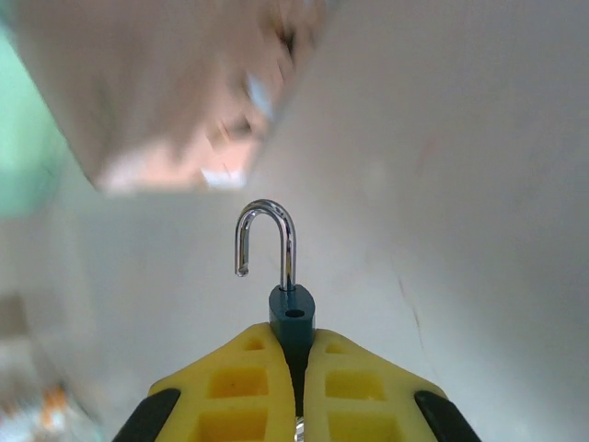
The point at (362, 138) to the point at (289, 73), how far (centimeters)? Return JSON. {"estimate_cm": 5.6}
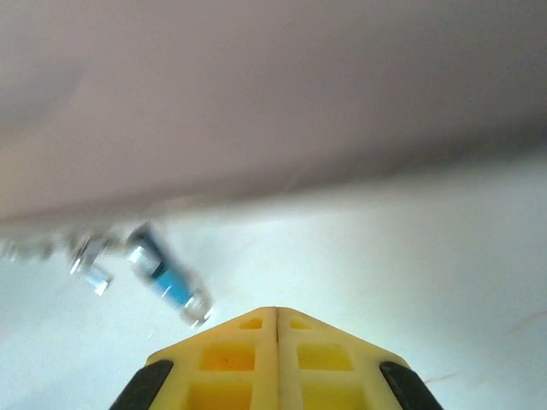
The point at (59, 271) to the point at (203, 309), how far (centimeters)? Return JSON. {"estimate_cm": 10.4}
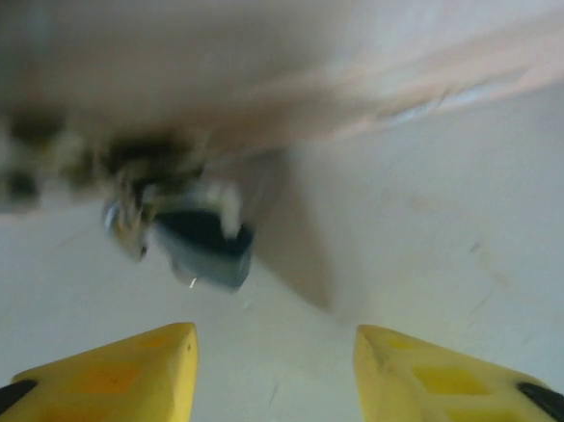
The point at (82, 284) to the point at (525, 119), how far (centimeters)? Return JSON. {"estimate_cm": 13.5}
